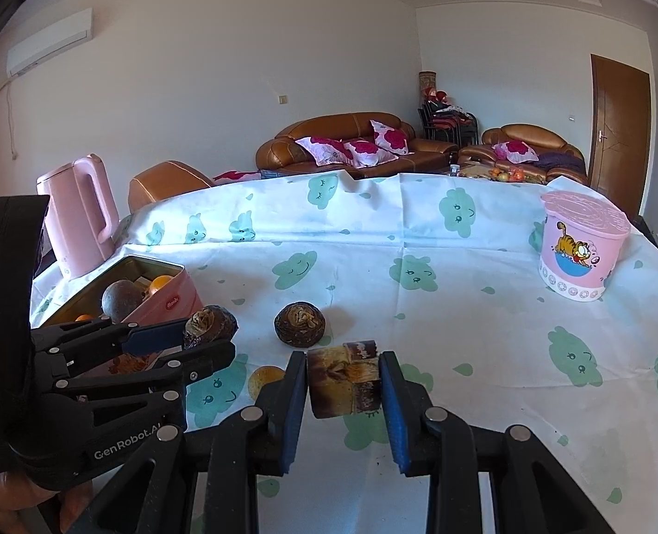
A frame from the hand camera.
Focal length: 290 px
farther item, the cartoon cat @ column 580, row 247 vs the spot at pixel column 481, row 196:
the spot at pixel column 481, row 196
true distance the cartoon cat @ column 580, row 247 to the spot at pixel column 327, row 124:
9 feet
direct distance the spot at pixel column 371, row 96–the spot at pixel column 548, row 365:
12 feet
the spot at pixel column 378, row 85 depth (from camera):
10 feet
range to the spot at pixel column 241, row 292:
1 foot
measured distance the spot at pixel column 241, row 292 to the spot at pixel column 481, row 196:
1 foot
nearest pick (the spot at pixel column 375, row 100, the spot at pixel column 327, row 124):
the spot at pixel column 327, row 124
